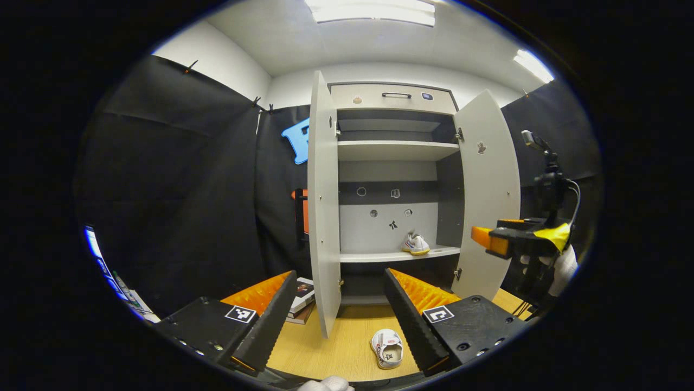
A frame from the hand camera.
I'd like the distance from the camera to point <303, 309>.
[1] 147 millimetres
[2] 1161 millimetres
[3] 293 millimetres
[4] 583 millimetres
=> 4
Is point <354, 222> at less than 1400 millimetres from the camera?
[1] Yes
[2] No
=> 1
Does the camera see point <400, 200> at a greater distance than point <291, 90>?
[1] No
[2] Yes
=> 1
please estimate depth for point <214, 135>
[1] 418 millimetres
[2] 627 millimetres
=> 2
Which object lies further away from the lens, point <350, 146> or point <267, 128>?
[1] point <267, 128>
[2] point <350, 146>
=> 1
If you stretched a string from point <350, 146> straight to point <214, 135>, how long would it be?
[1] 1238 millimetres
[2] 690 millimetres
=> 2
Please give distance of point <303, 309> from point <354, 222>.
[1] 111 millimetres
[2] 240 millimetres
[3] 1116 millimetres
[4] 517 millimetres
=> 4
